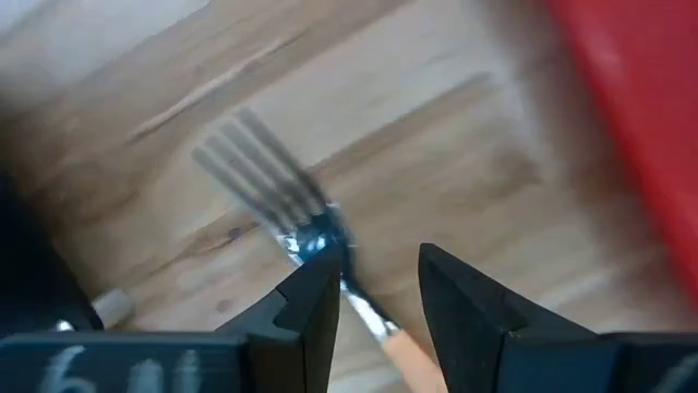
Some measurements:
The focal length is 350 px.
how far apart the fork at (286, 199) and the spot at (230, 46)
Round it.
around 2 inches

The fork at (286, 199) — depth? Round it.
around 5 inches

depth of the spot at (645, 54)
Round it.
around 4 inches

